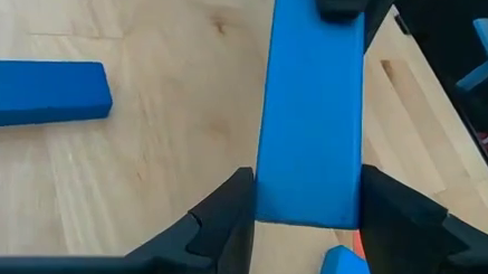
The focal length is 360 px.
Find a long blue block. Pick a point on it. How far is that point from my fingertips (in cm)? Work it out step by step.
Where the fingertips would meet: at (303, 190), depth ≈ 11.0 cm
Long blue block: at (309, 137), depth ≈ 10.2 cm
Ahead = object depth - fingertip depth = 10.2 - 11.0 = -0.8 cm
Right of the fingertips ≈ 0.1 cm
Down from the fingertips ≈ -1.6 cm
Distance = √(ahead² + right² + down²) = √((-0.8)² + 0.1² + (-1.6)²) = 1.8 cm
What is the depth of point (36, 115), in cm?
15.3
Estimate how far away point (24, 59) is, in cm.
16.9
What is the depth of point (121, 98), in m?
0.186
